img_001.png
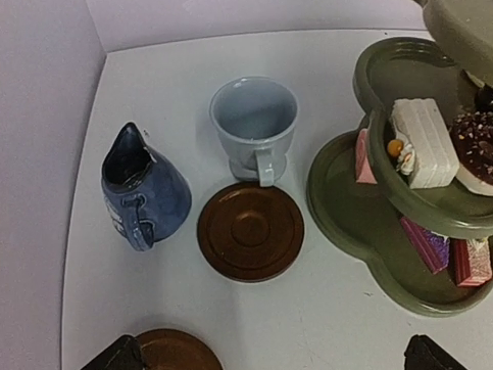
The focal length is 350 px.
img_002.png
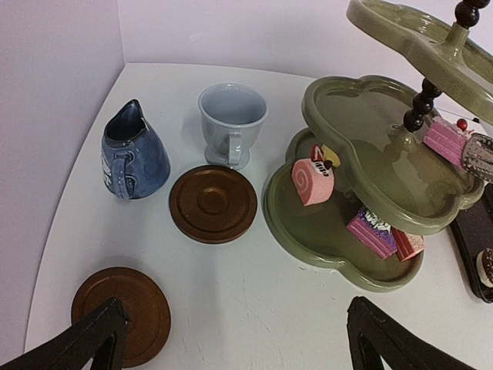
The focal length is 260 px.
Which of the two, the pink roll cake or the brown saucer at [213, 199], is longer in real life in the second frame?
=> The brown saucer
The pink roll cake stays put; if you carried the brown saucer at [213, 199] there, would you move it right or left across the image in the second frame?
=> Right
